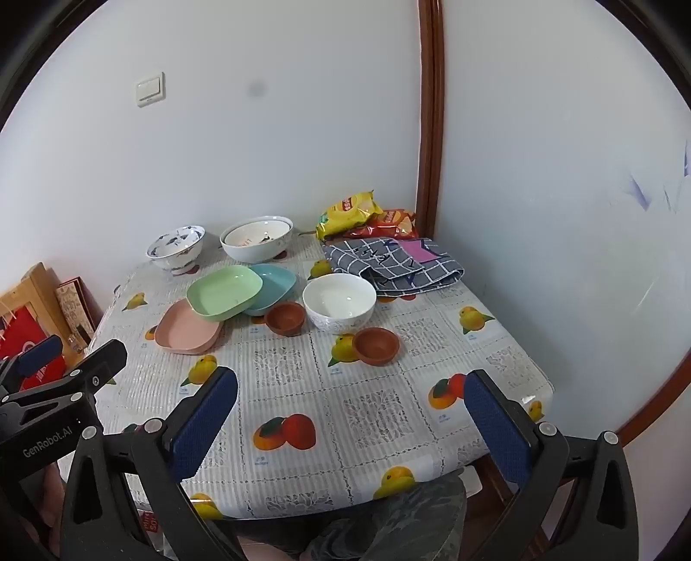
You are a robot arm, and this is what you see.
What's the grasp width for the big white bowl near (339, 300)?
118 mm

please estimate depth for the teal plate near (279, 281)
553 mm

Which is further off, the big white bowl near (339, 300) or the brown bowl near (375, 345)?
The big white bowl

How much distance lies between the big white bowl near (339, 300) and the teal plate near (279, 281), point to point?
154 mm

